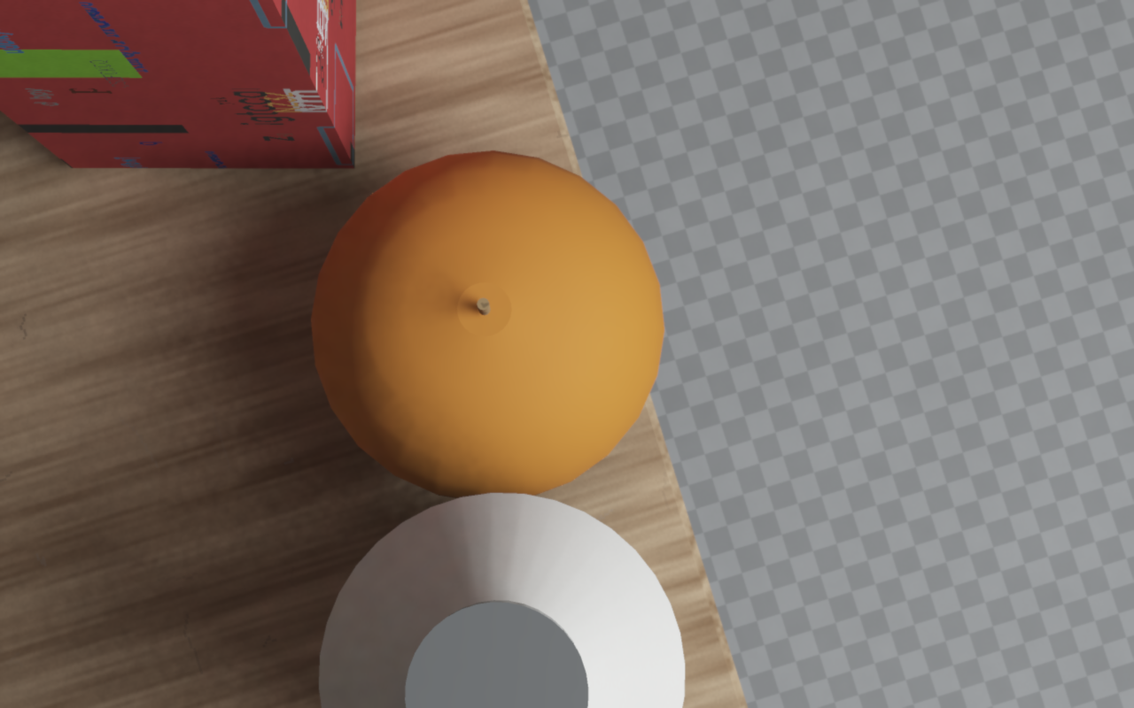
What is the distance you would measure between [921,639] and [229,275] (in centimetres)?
87.1

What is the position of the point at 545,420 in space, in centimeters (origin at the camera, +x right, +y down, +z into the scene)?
(-0.5, 1.4, 46.1)

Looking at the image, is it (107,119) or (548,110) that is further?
(548,110)

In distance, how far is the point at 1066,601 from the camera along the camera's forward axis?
1326mm

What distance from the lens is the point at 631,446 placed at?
0.526m

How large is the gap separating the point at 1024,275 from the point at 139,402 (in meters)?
0.907

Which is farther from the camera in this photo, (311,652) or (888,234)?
(888,234)

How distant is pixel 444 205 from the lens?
0.463 metres

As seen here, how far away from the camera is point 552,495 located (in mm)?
524

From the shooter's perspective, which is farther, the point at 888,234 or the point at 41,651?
the point at 888,234

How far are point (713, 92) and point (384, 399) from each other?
36.01 inches

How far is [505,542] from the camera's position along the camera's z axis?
1.289 ft

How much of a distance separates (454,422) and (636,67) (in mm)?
916

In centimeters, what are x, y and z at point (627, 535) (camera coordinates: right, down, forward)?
(1.5, 4.4, 52.4)

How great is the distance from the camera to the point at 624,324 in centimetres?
46.6

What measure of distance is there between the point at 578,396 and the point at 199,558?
11.6 centimetres

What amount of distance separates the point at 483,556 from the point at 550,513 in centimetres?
2.0

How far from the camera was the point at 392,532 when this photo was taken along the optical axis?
40.7 centimetres

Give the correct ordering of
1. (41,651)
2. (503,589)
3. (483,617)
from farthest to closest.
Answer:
(41,651), (503,589), (483,617)

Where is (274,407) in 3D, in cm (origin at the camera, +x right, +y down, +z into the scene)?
(-7.1, 1.3, 52.5)

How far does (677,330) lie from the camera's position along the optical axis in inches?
52.67

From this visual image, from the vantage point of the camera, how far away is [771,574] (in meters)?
1.325

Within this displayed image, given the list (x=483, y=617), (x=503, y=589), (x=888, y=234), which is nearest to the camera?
(x=483, y=617)
